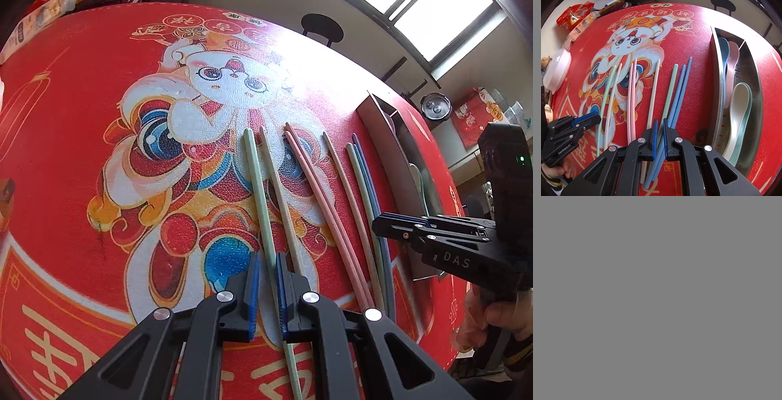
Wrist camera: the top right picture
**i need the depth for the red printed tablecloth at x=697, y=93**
0.139 metres

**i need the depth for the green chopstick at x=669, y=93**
0.141 metres

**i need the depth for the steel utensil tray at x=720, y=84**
0.096 metres

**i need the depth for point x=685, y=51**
0.161 metres

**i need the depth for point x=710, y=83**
0.139 metres

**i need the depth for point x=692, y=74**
0.148 metres

